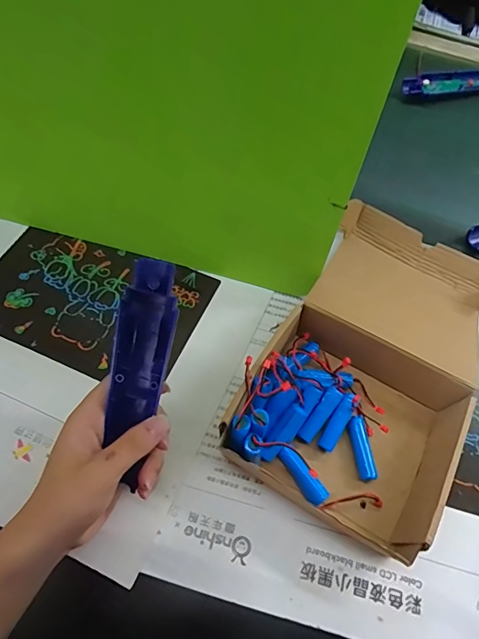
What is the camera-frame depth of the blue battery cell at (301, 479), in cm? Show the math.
Edge pixels: (280, 448), (323, 503)
True size parallel to the image plane ≈ 5.7 cm
Size in pixels = √((323 − 280)² + (503 − 448)²) = 70 px
Focal length ≈ 430 px
Depth = focal length × true size ÷ size in pixels = 430 × 5.7 ÷ 70 = 35.0 cm
